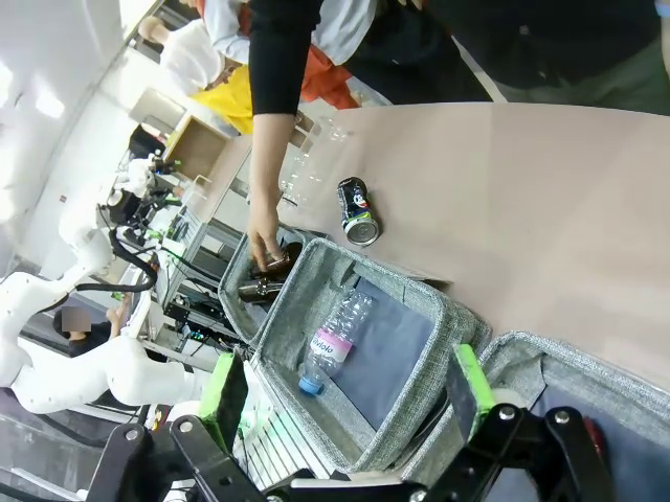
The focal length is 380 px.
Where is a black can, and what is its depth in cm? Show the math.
Location: (359, 209)
Opposite edges: (342, 217), (370, 207)
Size in the image = √((370 − 342)² + (217 − 207)²) = 30 px
Real size ≈ 5.1 cm
Distance = focal length × real size / size in the image = 380 × 5.1 / 30 = 64.6 cm
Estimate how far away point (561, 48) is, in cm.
39.8
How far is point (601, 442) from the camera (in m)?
0.252
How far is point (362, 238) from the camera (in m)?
0.635
